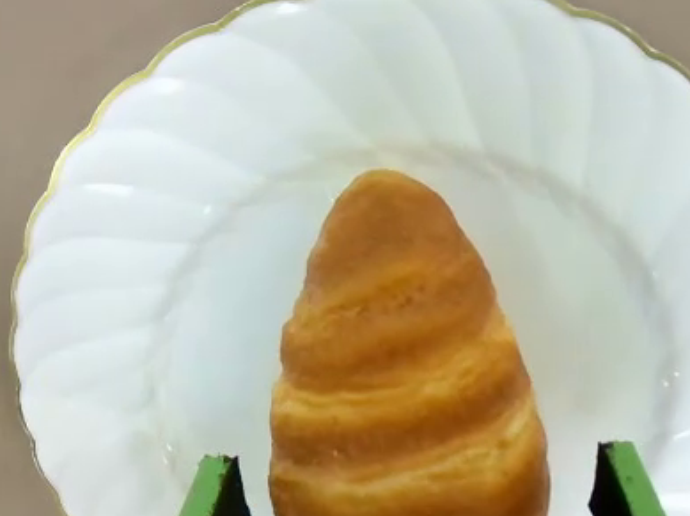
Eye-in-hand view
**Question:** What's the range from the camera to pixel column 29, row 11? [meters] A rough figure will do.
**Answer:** Close to 0.15 m.

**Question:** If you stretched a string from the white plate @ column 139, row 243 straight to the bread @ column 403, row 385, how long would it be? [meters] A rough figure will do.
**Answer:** Roughly 0.07 m in a straight line.

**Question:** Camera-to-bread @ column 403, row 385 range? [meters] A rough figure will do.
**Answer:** That's 0.13 m.

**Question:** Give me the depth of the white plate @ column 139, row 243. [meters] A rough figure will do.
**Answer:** Approximately 0.15 m.

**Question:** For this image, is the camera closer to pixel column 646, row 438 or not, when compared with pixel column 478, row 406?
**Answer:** No.

